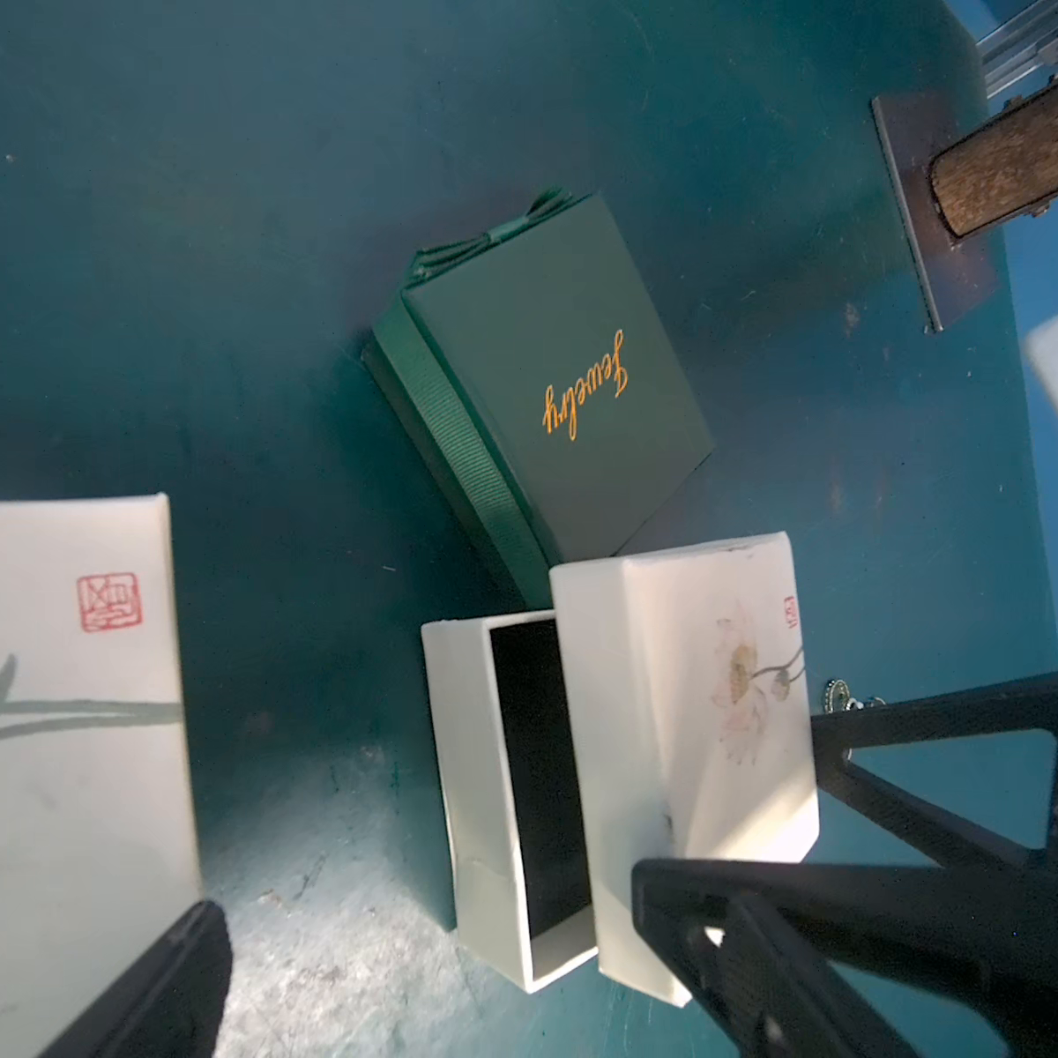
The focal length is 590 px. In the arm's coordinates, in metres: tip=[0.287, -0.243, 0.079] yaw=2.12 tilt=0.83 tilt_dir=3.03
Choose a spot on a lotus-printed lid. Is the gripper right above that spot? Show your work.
Lotus-printed lid: pixel (685, 731)
Spot straight below the gripper: (332, 810)
Error right in the image ~ 0.053 m
Error up in the image ~ 0.020 m
Image right, in the arm's axes = (cos(yaw), sin(yaw)) = (cos(2.12), sin(2.12)) = (-0.522, 0.853)
Image up, in the arm's axes = (-sin(yaw), cos(yaw)) = (-0.853, -0.522)
Move = error right * image right + error up * image up = 0.053 * (-0.522, 0.853) + 0.020 * (-0.853, -0.522) = (-0.045, 0.035) m
New position = tip + move = (0.287, -0.243) + (-0.045, 0.035) = (0.242, -0.208) m
Distance to move = sqrt((-0.045)**2 + 0.035**2) = 0.057 m
Lined up (within 0.02 m)? 0.057 >= 0.02, so no
